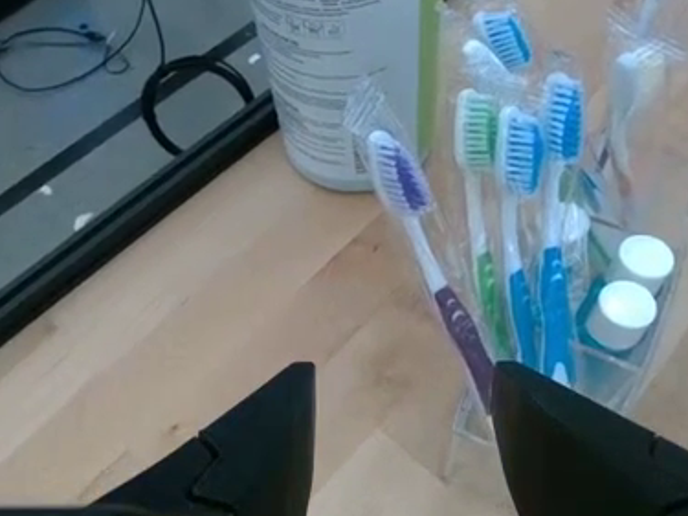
Q: Determine whether the surface at [344, 351] is positioned farther from the camera than the surface at [503, 131]. (yes/no)
A: Yes.
Q: closer to camera: the surface at [46, 489] or the surface at [681, 28]?
A: surface at [46, 489]
Q: Could you check which is nearer to the camera, the surface at [237, 320] or the surface at [41, 92]?
A: surface at [237, 320]
Q: Please verify whether the lens is less than 9 inches from the surface at [151, 202]. (yes/no)
A: No.
